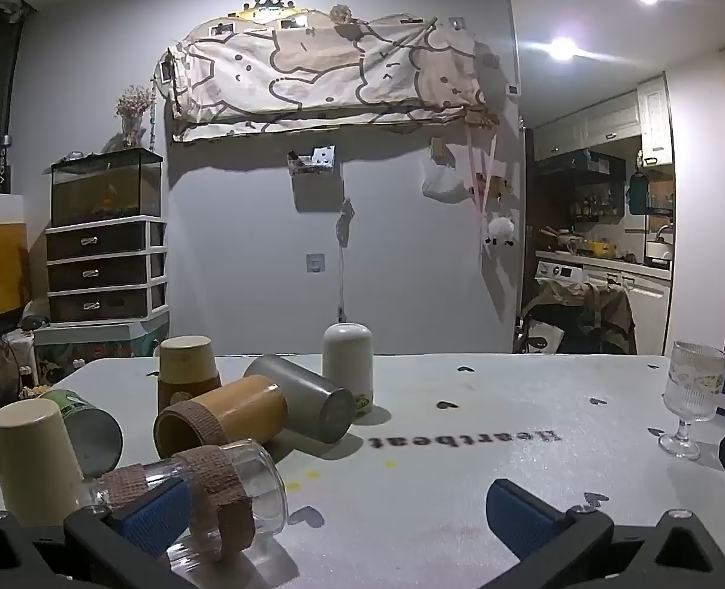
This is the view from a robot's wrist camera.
Q1. Give me the depth of the point at [207, 565]. I need it in meters.
A1. 0.24m

Q2. How far back from the lens is the point at [407, 287] (meters)?
A2. 1.38m

Q3. The point at [676, 358] — depth (meters)?
A3. 0.40m

Q4. Looking at this photo, what's the depth of the point at [683, 278] (meters)?
A4. 1.75m

